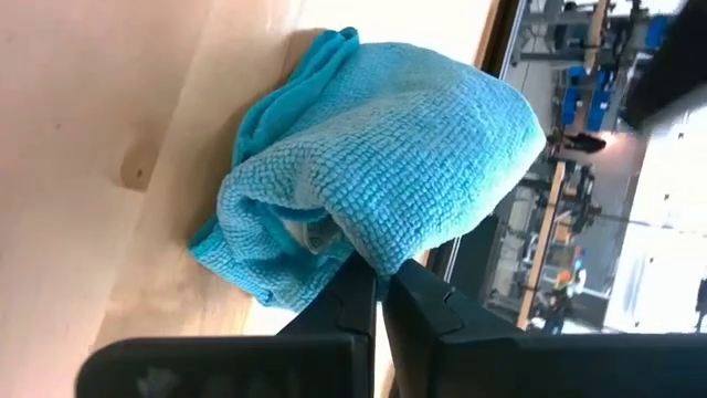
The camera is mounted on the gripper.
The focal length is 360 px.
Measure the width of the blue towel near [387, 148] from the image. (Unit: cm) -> About 10.5 centimetres
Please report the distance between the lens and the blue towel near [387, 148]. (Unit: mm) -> About 91 millimetres
